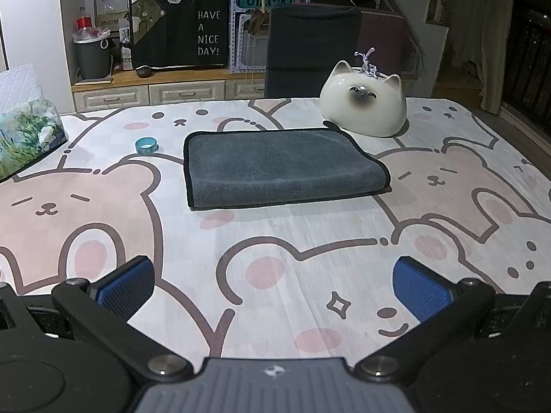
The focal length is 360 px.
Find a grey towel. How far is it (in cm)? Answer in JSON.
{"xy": [282, 168], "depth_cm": 55.6}
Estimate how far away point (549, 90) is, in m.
2.271
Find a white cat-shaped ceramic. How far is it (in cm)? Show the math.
Pixel: (364, 111)
Edge pixels: (322, 89), (406, 111)
Size in the image = √((406 - 322)² + (111 - 89)²) = 87 px
Actual size ≈ 17.3 cm
Depth = focal length · actual size / size in the image = 360 · 17.3 / 87 = 71.6 cm
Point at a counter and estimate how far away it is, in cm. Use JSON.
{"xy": [284, 248], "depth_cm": 43.9}
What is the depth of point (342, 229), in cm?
47.5
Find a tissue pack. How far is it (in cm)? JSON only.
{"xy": [14, 132], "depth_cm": 49.8}
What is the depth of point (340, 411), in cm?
4.8
